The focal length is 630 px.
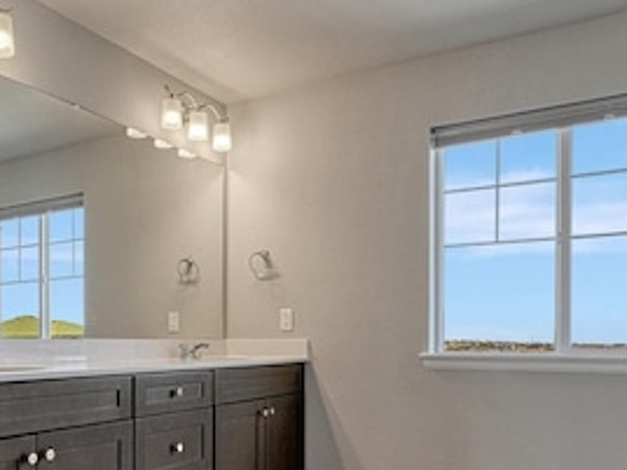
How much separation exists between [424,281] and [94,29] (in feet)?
6.41

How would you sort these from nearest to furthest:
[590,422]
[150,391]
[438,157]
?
[150,391], [590,422], [438,157]

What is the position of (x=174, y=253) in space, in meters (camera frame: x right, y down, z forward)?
(-0.76, 0.11, 3.34)

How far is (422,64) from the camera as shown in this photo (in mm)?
3410

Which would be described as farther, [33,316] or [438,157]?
[438,157]

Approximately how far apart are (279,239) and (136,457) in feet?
5.42

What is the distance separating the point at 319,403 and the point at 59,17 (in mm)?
2259

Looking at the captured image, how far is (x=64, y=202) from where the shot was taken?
2702 millimetres

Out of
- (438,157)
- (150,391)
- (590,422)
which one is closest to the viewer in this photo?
(150,391)

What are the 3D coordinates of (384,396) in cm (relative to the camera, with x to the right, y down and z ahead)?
(35, 84, 323)

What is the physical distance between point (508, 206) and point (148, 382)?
1.89 metres

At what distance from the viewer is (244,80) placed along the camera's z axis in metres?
3.57

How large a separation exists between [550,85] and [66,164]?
218cm

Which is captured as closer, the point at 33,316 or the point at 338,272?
the point at 33,316

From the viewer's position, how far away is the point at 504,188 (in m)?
3.22

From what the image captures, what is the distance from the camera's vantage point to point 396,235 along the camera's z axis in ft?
10.9

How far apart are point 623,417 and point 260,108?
95.4 inches

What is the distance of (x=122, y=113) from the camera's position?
3075 millimetres

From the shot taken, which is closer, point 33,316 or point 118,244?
point 33,316

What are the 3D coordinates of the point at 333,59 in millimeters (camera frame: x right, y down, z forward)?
(70, -850, 3383)

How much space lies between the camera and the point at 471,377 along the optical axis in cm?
306

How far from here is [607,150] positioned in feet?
10.0

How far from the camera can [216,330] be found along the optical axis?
3.58 meters
